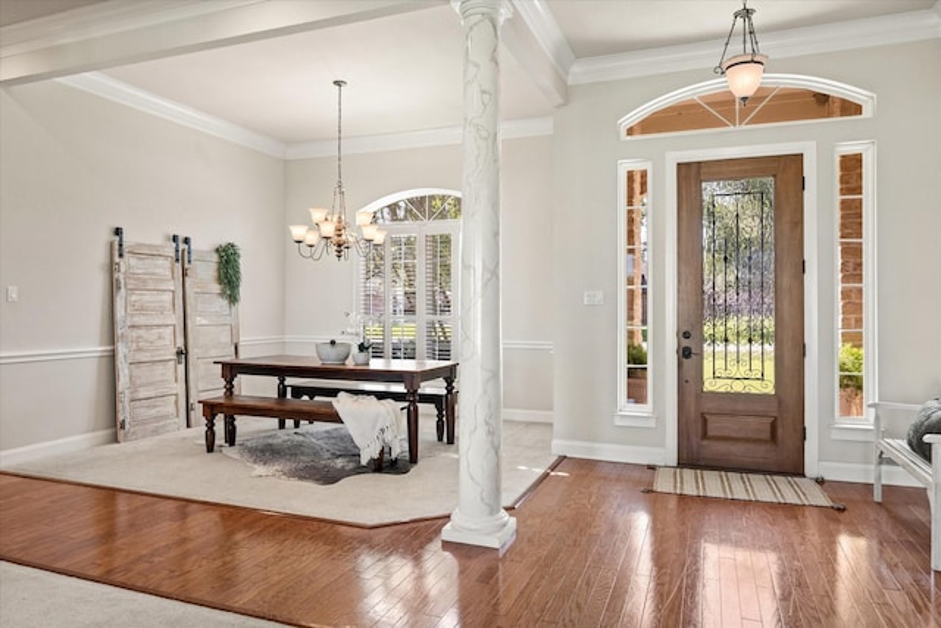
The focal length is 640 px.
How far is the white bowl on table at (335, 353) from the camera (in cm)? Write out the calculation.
Endpoints: (315, 351), (351, 351)
Real size ≈ 30.7 cm
Apparent size = 351 − 315 = 36 px
Distance = focal length × real size / apparent size = 640 × 30.7 / 36 = 545.8 cm
